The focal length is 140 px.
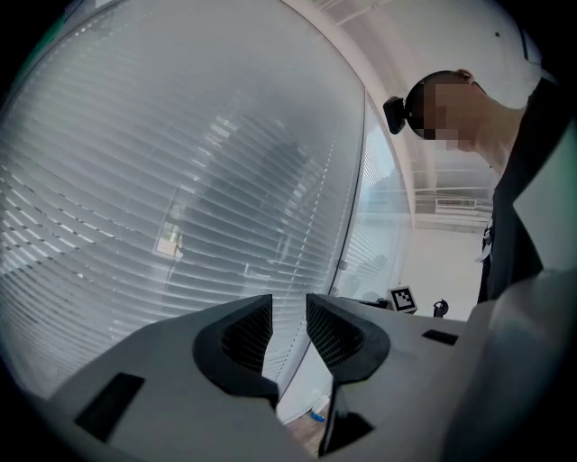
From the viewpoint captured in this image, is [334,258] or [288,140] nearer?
[288,140]

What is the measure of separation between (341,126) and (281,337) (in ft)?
2.491

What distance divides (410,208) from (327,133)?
2.168 m

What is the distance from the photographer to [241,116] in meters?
0.229

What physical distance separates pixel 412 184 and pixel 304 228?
9.149 ft

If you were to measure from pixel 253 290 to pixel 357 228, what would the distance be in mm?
456

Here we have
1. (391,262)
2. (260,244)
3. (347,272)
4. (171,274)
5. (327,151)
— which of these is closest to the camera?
(171,274)

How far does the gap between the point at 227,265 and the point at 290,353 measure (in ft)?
1.300

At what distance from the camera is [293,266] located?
0.349m

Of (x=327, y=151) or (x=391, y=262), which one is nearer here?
(x=327, y=151)

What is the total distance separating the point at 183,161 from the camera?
0.602ft

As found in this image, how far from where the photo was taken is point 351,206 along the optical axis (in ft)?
1.582

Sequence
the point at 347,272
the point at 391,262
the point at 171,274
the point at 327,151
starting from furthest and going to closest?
1. the point at 391,262
2. the point at 347,272
3. the point at 327,151
4. the point at 171,274

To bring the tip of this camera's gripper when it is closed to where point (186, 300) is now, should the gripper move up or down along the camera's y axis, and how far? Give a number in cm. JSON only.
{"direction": "down", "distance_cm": 7.8}

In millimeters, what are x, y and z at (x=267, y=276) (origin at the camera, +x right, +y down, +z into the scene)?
(-49, 109, 305)

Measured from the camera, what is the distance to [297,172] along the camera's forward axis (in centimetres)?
33.0

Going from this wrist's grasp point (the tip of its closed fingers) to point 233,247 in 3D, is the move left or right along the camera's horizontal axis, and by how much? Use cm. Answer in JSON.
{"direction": "left", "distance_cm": 11.7}

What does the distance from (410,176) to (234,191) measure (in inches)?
108.05

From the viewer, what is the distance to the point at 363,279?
0.627 m

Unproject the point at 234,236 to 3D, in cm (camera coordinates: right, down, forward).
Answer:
(-10.5, 1.4, 25.5)

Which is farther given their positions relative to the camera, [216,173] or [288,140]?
[288,140]

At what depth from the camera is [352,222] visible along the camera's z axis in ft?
1.612

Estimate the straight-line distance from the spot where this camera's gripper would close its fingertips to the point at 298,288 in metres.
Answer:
0.281

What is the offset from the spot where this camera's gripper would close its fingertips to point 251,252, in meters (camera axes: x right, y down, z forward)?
(-0.087, -0.006, 0.168)

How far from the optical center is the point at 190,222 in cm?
20.4

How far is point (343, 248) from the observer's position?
469 millimetres

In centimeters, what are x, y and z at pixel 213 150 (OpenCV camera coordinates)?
(-13.9, -14.7, 21.1)
